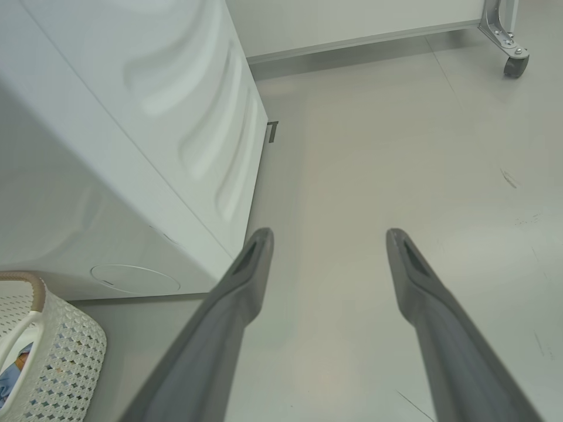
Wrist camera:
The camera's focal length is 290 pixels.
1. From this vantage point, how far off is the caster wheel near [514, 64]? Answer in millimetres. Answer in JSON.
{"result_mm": 639}
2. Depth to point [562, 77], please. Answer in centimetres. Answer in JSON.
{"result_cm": 61}
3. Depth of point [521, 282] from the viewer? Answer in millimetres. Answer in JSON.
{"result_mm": 348}
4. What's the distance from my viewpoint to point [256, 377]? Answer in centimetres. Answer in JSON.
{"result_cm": 39}
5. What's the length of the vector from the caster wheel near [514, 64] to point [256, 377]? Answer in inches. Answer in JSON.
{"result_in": 34}
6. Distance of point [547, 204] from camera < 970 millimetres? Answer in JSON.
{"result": true}
